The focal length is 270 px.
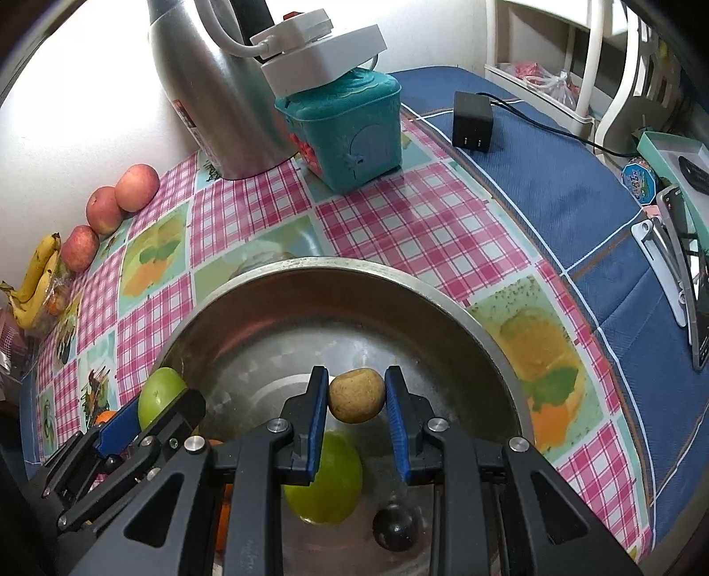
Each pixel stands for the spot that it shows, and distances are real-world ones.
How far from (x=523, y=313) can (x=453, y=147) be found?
17.5 centimetres

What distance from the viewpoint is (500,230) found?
0.574 feet

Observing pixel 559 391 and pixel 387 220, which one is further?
pixel 387 220

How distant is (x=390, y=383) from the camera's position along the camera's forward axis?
108 mm

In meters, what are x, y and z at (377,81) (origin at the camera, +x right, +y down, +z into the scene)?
(0.017, -0.155, 0.141)

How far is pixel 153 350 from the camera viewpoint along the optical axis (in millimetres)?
190

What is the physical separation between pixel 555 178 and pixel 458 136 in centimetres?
10.4

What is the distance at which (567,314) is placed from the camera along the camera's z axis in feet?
0.46

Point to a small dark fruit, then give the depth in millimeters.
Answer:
(395,530), 97 millimeters

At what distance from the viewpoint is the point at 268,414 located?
6.11 inches

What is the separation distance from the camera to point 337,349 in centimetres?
16.3

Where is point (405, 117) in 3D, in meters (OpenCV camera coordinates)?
(0.059, -0.214, 0.253)

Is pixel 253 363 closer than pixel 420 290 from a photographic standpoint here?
No

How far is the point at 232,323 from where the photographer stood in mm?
165

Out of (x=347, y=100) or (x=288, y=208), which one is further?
(x=288, y=208)

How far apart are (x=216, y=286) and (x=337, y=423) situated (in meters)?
0.14

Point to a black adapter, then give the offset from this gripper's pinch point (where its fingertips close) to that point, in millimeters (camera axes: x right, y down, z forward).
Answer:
[471, 121], offset (104, -200, 56)

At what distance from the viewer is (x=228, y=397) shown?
0.16 m

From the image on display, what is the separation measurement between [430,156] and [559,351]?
0.645 ft

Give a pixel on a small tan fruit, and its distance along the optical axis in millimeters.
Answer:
(356, 394), 108 millimeters
